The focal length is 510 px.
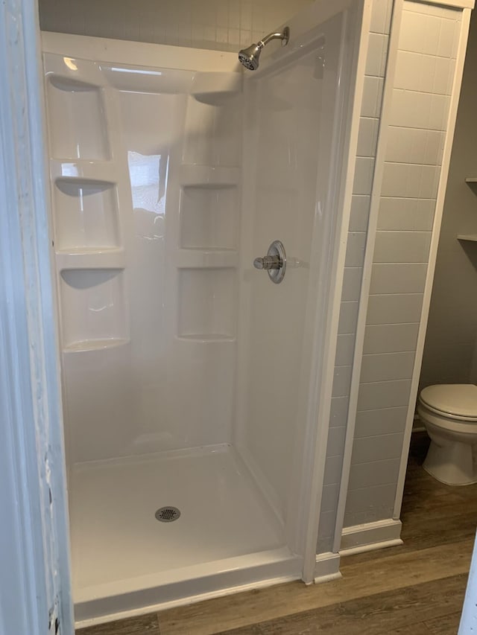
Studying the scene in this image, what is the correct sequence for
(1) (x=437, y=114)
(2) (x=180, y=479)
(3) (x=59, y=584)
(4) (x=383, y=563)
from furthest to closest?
(2) (x=180, y=479) → (4) (x=383, y=563) → (1) (x=437, y=114) → (3) (x=59, y=584)

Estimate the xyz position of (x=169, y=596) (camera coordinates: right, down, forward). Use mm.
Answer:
(-219, 889, 1616)

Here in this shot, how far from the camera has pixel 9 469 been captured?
1.74 ft

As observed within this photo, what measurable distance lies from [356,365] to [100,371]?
113 cm

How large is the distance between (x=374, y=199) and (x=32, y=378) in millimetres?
1190

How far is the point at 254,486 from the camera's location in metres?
2.16

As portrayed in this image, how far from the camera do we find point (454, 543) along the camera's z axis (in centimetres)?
194

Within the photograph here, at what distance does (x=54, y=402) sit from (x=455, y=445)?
7.11 ft

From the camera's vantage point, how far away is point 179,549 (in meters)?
1.80

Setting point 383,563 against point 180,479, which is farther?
point 180,479

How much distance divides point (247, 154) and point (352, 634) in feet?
5.83

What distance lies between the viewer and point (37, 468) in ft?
1.82

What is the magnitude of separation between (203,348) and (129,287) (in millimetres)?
435

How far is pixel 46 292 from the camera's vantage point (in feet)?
1.77

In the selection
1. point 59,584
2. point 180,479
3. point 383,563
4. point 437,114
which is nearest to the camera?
point 59,584

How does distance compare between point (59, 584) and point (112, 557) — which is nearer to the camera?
point (59, 584)

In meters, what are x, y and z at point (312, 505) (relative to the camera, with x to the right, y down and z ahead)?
(0.24, 0.62, 1.67)

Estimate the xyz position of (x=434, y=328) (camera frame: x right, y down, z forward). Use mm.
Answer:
(1033, 59, 2684)

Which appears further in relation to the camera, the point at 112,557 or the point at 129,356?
the point at 129,356

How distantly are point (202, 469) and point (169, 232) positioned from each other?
106 cm

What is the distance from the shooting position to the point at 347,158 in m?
1.38

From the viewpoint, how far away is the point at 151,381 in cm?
229

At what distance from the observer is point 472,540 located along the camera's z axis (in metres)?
1.93
